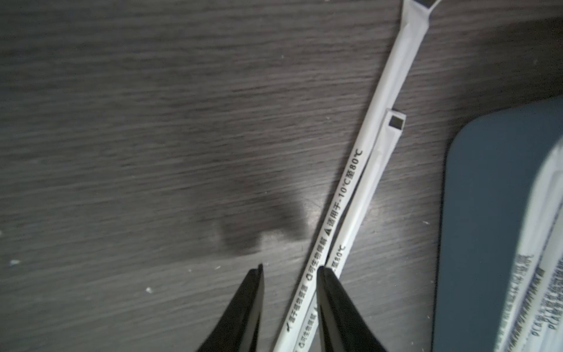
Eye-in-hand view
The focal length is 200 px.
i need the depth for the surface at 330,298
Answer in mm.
74

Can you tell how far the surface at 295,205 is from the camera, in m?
0.103

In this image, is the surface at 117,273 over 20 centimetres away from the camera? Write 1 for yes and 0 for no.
0

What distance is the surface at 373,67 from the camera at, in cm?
9.0

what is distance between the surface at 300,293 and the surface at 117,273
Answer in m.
0.098

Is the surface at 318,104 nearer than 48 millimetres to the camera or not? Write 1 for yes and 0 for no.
0

